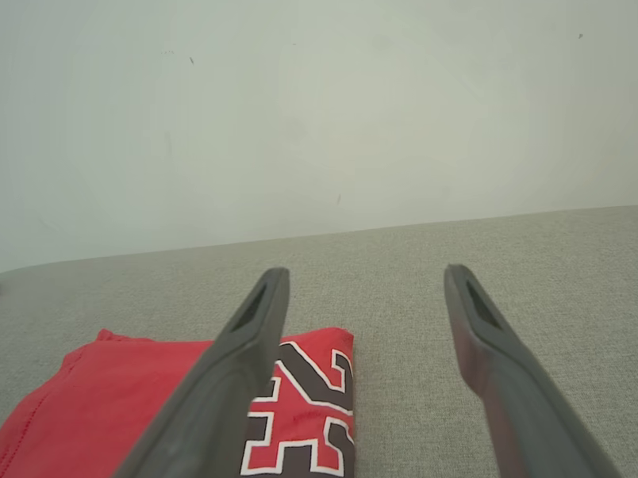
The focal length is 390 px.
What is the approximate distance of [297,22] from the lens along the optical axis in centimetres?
59.2

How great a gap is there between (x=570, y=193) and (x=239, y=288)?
20.83 inches

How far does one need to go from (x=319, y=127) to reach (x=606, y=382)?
21.13 inches

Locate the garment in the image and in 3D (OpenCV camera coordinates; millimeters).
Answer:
[95,420], at (-132, 108, 243)

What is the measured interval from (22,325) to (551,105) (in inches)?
28.14

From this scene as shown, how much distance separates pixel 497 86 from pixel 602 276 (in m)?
0.364

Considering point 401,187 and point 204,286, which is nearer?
point 204,286

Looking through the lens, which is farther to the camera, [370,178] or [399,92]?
[370,178]

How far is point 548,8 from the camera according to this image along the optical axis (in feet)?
1.654

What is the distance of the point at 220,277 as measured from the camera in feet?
1.442

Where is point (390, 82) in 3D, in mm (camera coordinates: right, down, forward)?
(108, -234, 589)

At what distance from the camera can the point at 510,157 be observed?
582mm

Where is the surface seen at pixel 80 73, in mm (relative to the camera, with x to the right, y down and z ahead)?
(-379, -266, 703)

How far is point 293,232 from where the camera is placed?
0.719 meters

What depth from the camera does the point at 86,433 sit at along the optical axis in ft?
0.771

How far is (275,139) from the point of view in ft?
2.176

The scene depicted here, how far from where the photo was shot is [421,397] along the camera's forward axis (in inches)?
9.00

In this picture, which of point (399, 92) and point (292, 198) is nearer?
point (399, 92)
